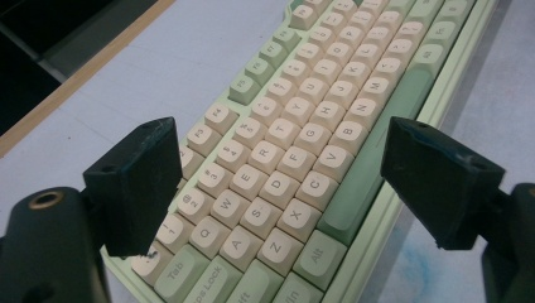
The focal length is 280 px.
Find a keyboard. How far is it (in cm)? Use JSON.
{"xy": [278, 224], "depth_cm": 14.3}
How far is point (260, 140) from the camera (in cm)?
17.3
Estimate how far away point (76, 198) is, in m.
0.068
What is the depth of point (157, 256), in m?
0.144
